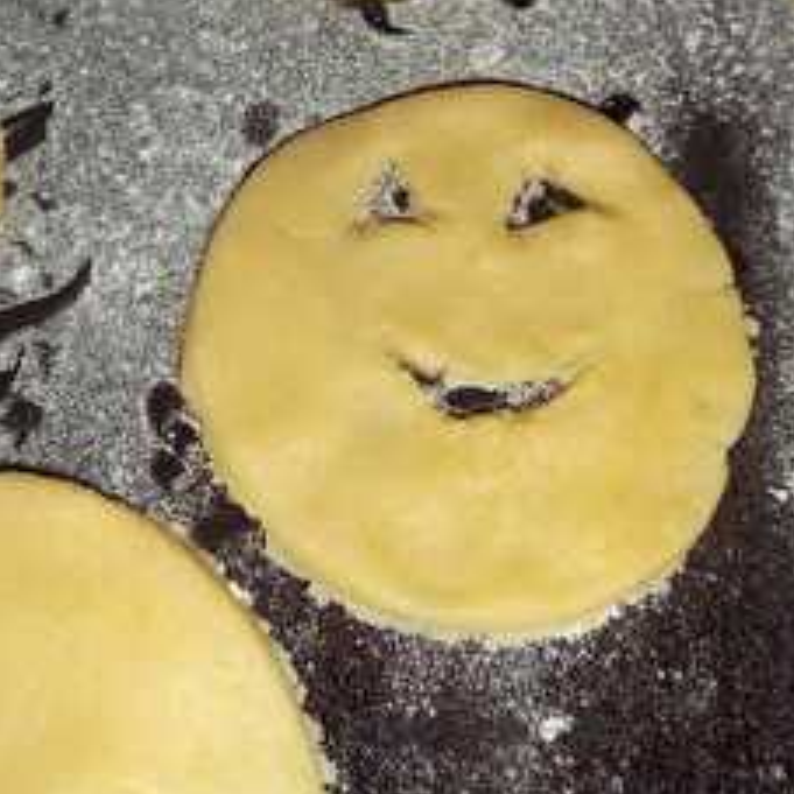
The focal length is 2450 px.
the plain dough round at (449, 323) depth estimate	29.9 cm
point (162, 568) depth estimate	28.2 cm
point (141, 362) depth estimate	30.1 cm
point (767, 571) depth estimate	29.1 cm
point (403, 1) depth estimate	33.1 cm
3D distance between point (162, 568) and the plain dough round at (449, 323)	4.6 cm
